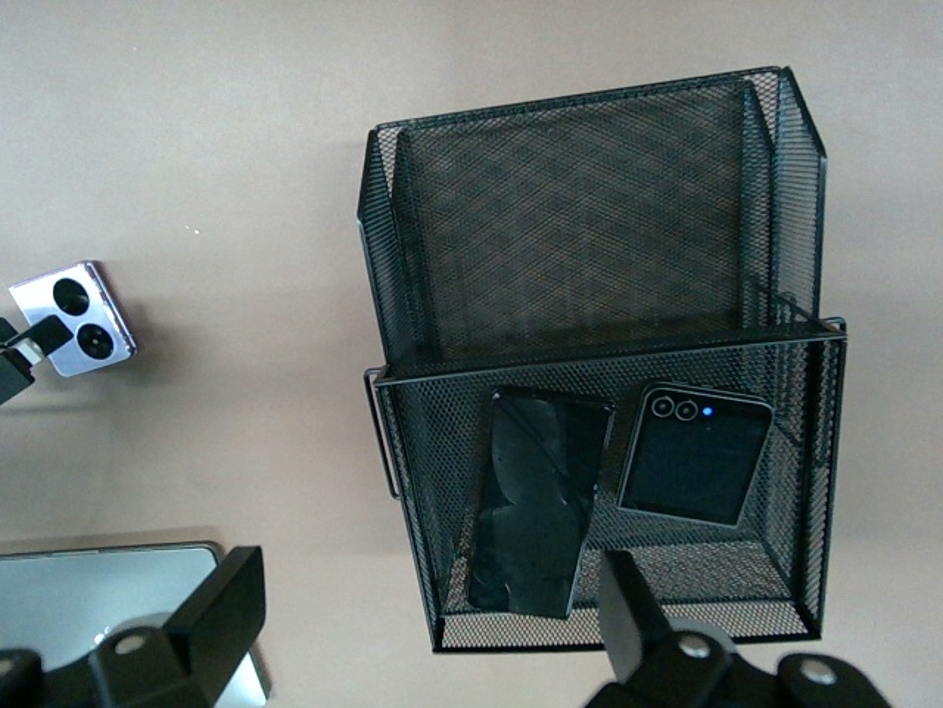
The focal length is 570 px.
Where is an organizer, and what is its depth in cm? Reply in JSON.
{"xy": [604, 244], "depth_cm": 42.6}
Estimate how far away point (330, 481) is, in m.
0.520
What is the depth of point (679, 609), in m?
0.377
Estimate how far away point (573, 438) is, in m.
0.333
